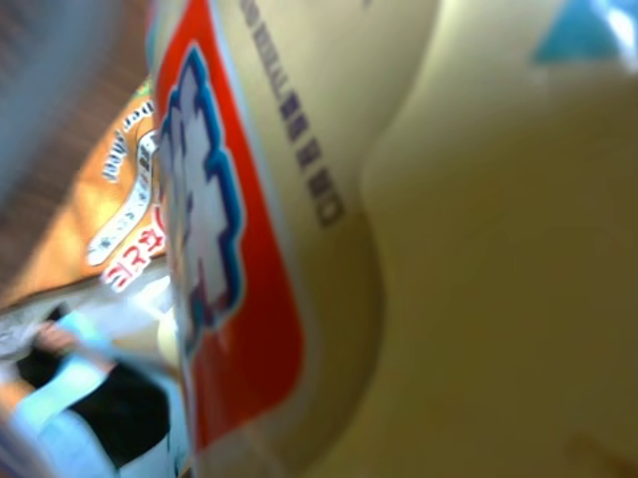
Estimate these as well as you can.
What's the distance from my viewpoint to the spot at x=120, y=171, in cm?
41.2

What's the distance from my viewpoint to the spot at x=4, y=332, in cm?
33.8

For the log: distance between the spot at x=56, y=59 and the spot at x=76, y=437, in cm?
34.9

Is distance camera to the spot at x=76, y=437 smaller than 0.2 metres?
No.

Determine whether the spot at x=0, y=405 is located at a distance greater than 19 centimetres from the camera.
Yes.

